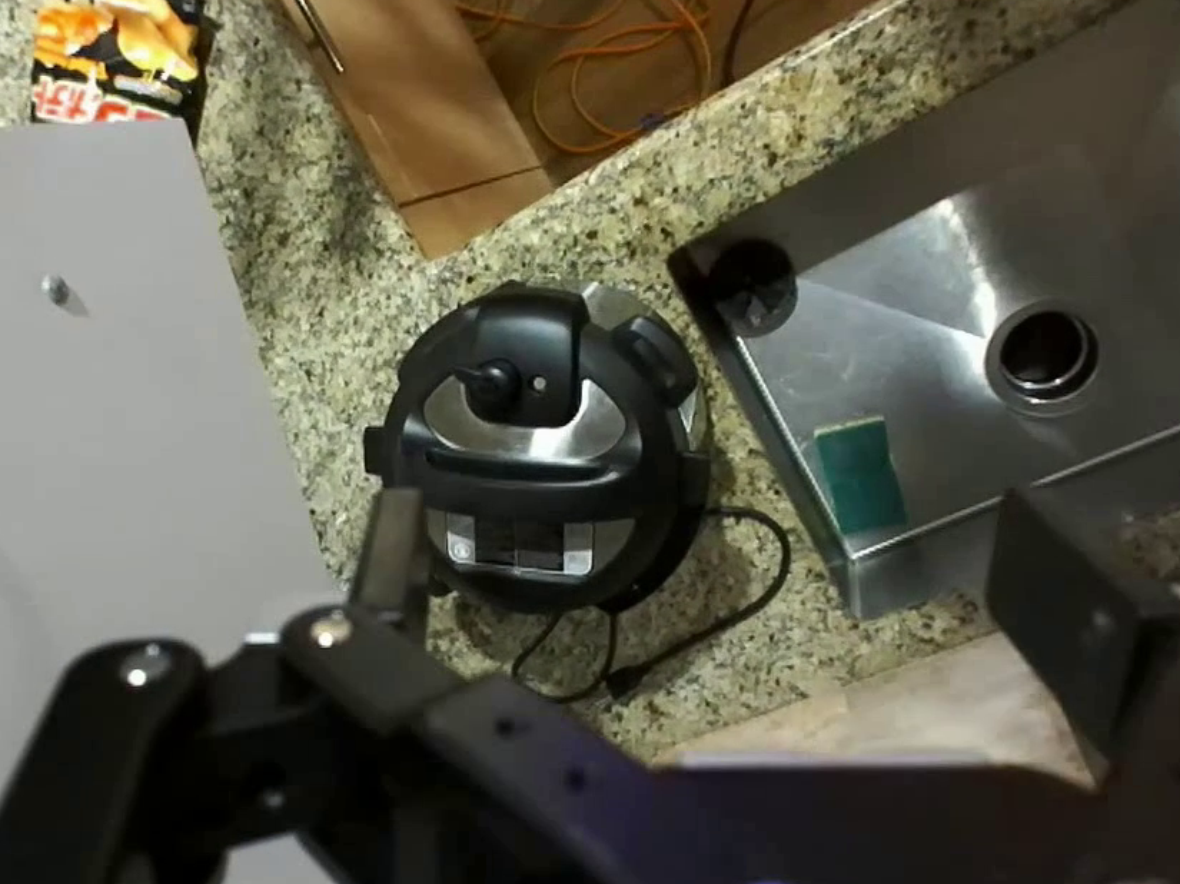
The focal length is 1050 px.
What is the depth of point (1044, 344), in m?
1.009
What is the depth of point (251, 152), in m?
0.982
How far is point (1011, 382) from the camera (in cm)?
102.6
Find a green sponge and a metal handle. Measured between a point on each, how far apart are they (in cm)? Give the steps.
Green sponge: pixel (854, 468), depth ≈ 108.5 cm
Metal handle: pixel (326, 42), depth ≈ 102.7 cm
Difference across the image ≈ 68.0 cm
Depth difference = 108.5 - 102.7 = 5.8 cm
Total distance = sqrt(difference across the image^2 + depth difference^2) = sqrt(68.0^2 + 5.8^2) = 68.2 cm
